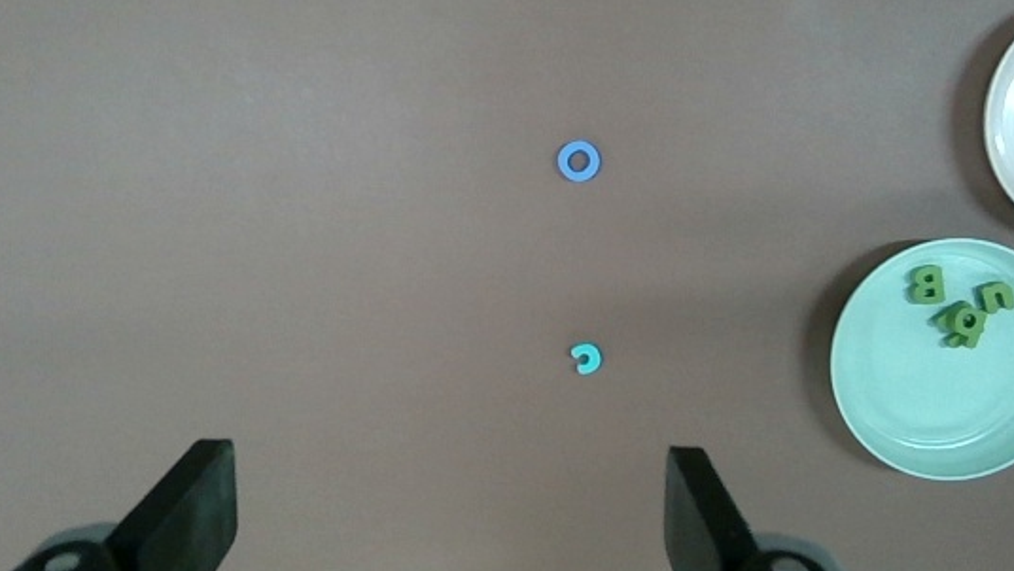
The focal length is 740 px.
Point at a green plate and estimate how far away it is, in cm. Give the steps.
Position in the image: (943, 413)
Endpoints: (955, 239), (955, 479)
Span in pixels = 479 - 239 = 240 px
True span ≈ 19.6 cm
Depth = focal length · true span / span in pixels = 740 · 19.6 / 240 = 60.4 cm
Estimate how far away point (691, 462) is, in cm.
14.0
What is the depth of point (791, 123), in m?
0.595
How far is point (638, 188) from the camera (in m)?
0.600
